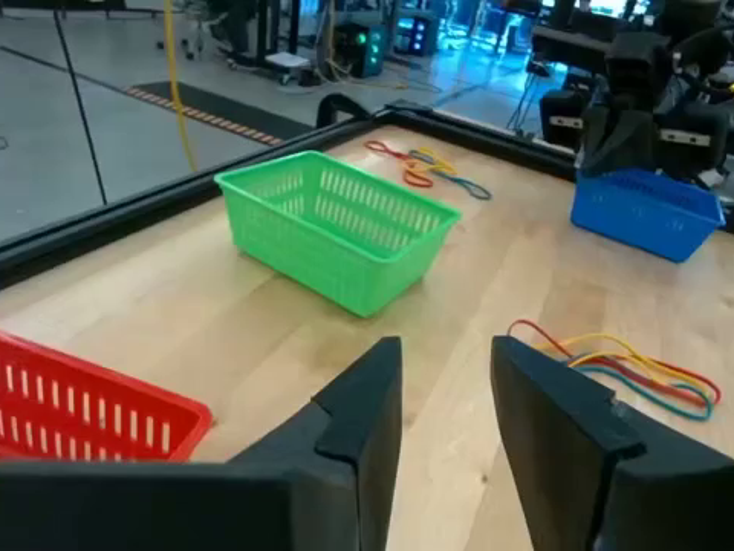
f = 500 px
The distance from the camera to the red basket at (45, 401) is 8.2 in.
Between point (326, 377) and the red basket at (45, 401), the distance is 5.3 in.
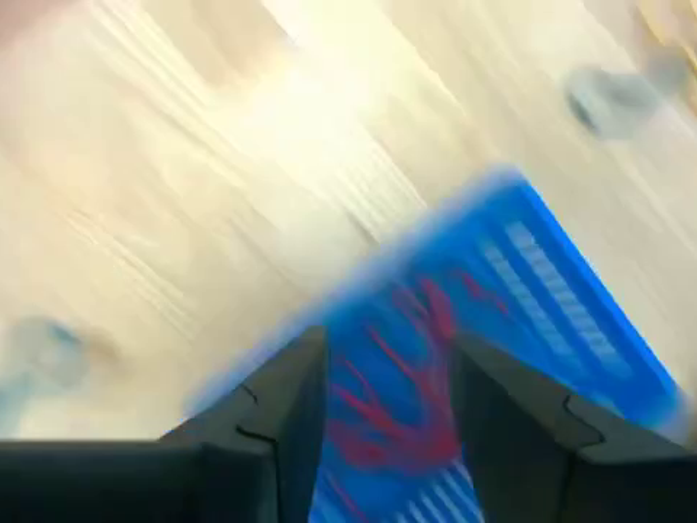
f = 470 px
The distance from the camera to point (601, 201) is 9.7 in.
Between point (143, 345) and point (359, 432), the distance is 4.2 in.
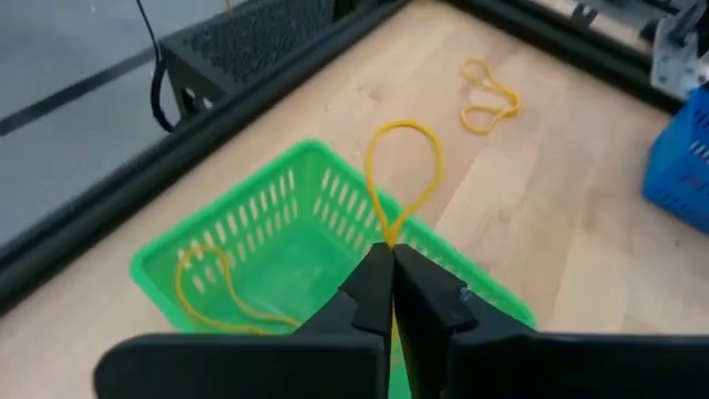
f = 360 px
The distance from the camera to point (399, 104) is 12.8 in.
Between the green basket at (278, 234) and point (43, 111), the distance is 62.7 in.
